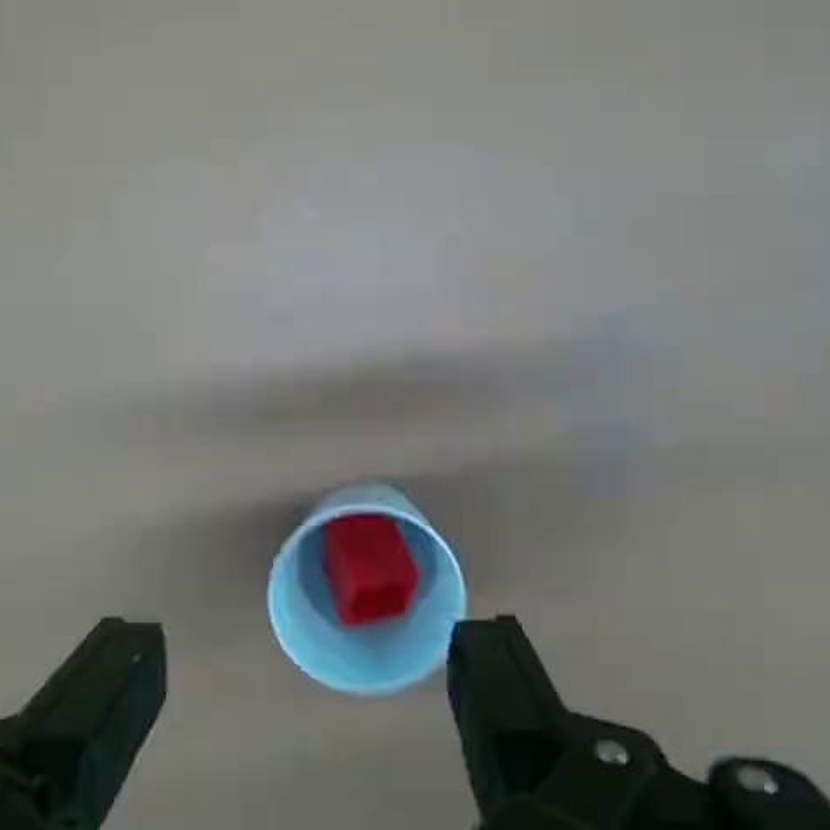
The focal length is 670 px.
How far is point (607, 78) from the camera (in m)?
0.31
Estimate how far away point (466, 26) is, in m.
0.31
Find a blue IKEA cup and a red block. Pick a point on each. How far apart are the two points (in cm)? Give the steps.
Blue IKEA cup: at (381, 657), depth: about 28.6 cm
Red block: at (370, 562), depth: about 29.1 cm
Difference in the image plane: about 4.0 cm
Depth difference = 29.1 - 28.6 = 0.5 cm
Straight-line distance = sqrt(difference in the image plane^2 + depth difference^2) = sqrt(4.0^2 + 0.5^2) = 4.0 cm
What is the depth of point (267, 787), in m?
0.36
